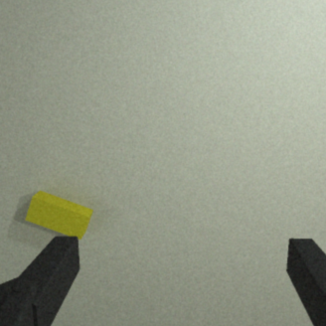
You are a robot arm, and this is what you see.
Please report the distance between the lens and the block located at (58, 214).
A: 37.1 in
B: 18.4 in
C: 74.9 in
B
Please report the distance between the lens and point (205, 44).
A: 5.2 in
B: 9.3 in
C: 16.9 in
C
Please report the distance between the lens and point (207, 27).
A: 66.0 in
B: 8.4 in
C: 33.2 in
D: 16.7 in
D
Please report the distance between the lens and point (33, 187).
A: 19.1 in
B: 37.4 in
A
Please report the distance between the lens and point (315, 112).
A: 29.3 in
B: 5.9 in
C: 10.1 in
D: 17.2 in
D
